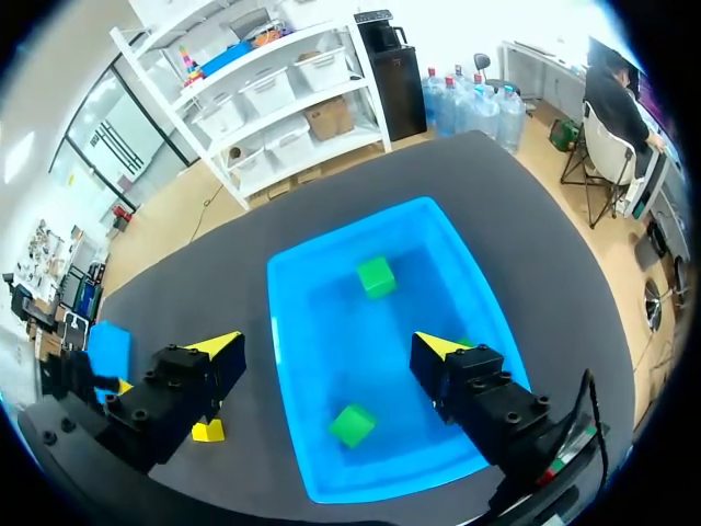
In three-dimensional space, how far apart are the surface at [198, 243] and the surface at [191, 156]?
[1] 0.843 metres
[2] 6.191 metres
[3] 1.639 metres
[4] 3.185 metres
[4] 3.185 metres
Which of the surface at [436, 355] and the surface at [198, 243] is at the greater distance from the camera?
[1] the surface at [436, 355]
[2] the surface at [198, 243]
[2] the surface at [198, 243]
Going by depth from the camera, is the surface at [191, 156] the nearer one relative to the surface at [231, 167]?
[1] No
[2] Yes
[1] No
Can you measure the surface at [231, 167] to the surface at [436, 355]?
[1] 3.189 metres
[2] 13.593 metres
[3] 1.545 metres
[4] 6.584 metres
[3] 1.545 metres
